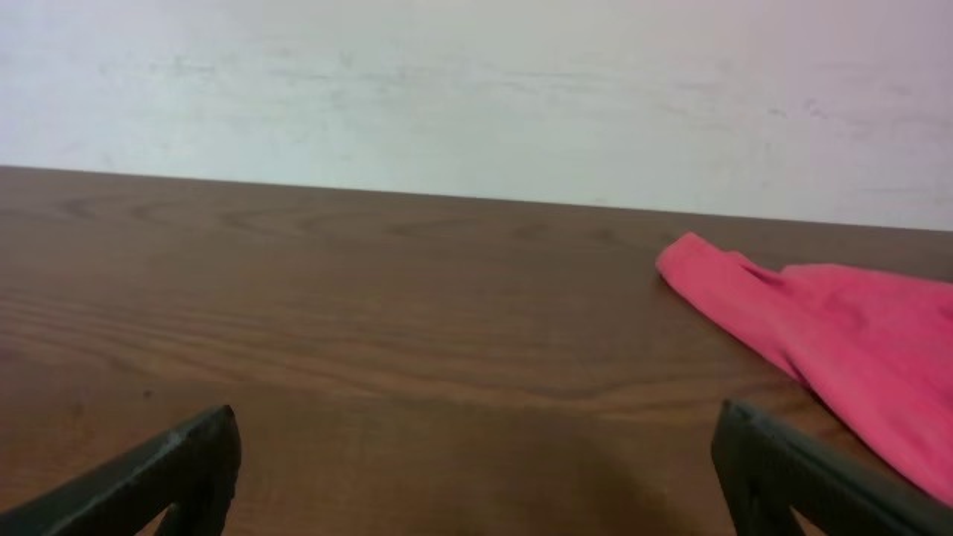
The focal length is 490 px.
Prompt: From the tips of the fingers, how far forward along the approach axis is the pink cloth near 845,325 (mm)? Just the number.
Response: 264

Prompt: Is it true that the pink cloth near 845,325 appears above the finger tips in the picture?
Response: yes

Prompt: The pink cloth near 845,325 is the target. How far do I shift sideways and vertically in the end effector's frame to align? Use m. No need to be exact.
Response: right 0.30 and down 0.13

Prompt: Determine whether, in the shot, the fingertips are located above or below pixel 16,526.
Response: above

